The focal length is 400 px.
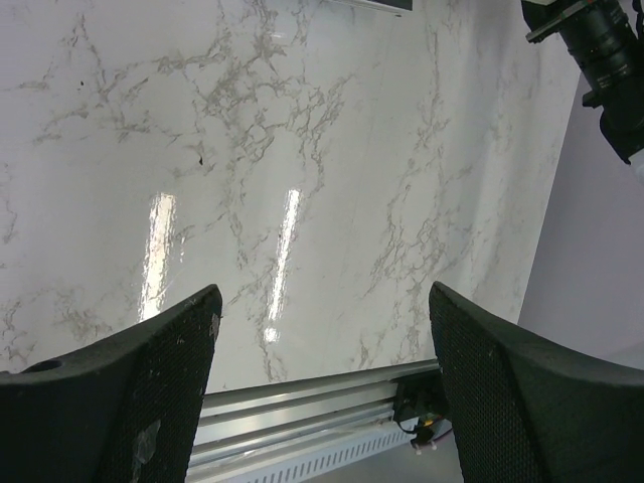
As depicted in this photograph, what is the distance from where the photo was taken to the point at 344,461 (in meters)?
0.539

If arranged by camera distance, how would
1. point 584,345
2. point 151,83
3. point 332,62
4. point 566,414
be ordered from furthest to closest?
point 584,345
point 332,62
point 151,83
point 566,414

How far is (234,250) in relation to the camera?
37.6cm

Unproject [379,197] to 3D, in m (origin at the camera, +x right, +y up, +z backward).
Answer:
(0.063, 0.055, -0.482)

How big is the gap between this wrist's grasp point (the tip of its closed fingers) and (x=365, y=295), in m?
0.359

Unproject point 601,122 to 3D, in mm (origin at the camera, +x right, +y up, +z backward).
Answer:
(310, 137, -442)

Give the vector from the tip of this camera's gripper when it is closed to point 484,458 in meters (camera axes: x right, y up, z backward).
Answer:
(0.041, -0.036, 0.050)

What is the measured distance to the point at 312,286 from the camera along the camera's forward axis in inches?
17.48

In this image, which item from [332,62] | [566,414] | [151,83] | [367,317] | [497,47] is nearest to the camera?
[566,414]

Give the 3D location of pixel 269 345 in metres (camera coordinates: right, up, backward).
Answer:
(-0.063, -0.110, -0.424)

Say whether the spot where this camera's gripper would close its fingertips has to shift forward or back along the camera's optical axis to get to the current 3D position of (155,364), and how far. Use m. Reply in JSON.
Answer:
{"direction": "back", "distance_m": 0.054}

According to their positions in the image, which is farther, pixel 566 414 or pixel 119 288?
pixel 119 288

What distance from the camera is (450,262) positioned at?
1.989ft

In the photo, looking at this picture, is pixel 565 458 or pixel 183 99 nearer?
pixel 565 458

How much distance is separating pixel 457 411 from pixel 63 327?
301 mm

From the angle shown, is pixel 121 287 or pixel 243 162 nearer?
pixel 121 287

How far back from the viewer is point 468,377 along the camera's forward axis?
10.9 cm

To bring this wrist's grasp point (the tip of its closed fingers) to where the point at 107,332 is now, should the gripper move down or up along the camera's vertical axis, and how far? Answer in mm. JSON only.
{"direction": "down", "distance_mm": 54}

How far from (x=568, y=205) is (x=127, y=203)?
2.628ft

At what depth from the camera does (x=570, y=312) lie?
77.5 cm

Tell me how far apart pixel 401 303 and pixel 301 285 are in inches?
7.14

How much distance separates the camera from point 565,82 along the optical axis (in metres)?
0.729

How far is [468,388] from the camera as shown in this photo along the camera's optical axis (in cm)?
10.9

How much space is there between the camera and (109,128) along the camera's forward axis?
0.291 m

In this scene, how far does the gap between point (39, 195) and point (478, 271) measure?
0.606 m

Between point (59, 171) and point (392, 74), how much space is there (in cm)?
35.2

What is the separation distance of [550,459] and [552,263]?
84.5cm
